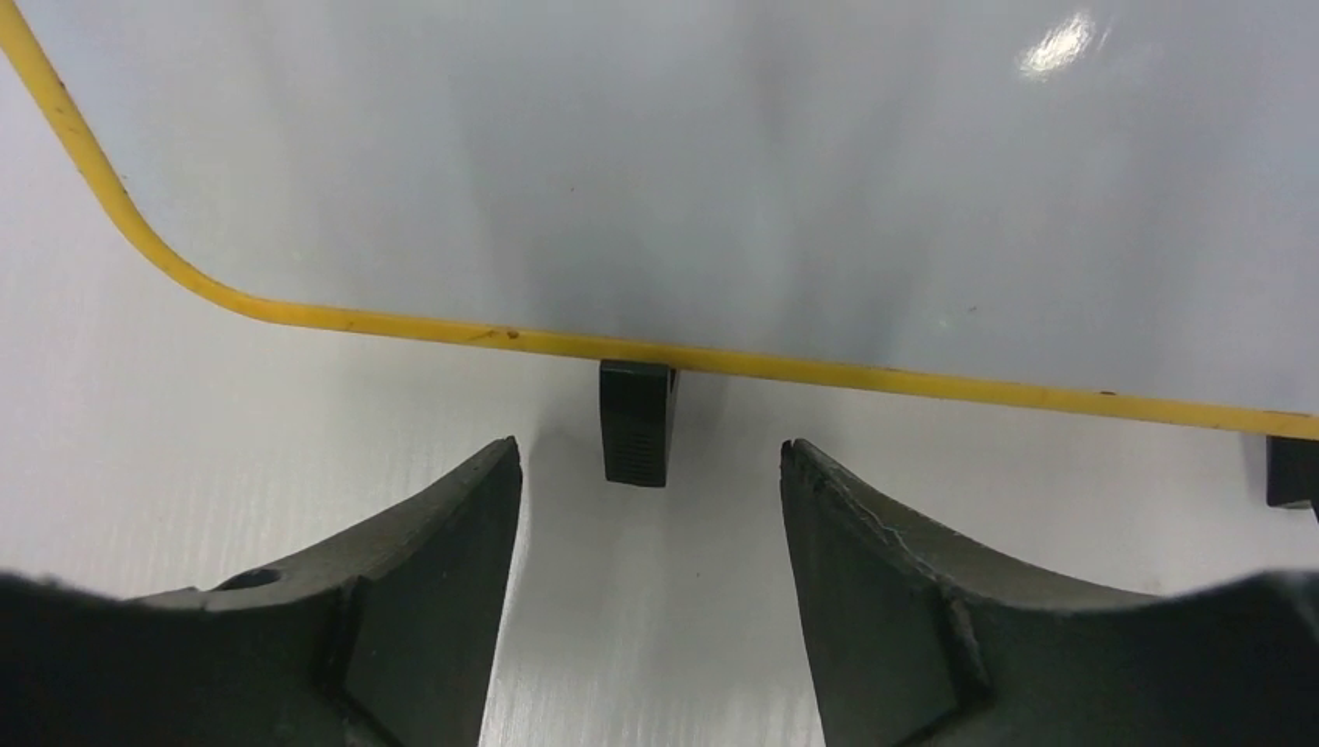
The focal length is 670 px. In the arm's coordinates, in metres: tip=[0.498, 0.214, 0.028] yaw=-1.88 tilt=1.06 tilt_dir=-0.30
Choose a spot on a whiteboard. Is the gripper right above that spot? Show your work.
Whiteboard: at (958, 187)
Going straight down, the gripper lands at: (649, 451)
Offset right in the image ≈ 0.049 m
Offset up in the image ≈ 0.038 m
Image right, in the arm's axes = (cos(yaw), sin(yaw)) = (cos(-1.88), sin(-1.88)) = (-0.304, -0.953)
Image up, in the arm's axes = (-sin(yaw), cos(yaw)) = (0.953, -0.304)
Move = offset right × image right + offset up × image up = 0.049 × (-0.304, -0.953) + 0.038 × (0.953, -0.304) = (0.021, -0.058) m
Target = tip + move = (0.498, 0.214) + (0.021, -0.058) = (0.519, 0.156) m
Length of the move = √(0.021² + (-0.058)²) = 0.062 m
Lined up (within 0.02 m)? 0.062 ≥ 0.02, so no
